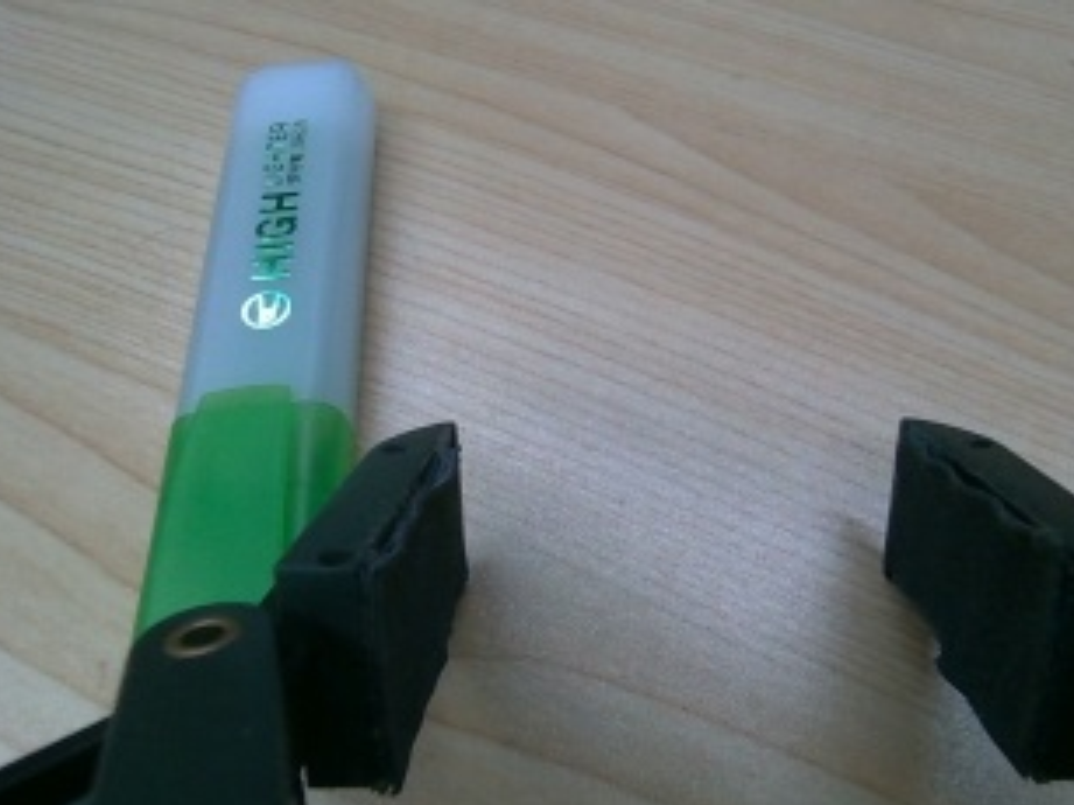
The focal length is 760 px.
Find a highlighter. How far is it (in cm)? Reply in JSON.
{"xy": [260, 460], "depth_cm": 10.0}
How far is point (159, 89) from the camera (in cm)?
16.3
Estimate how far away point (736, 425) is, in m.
0.120
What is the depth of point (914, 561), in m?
0.087
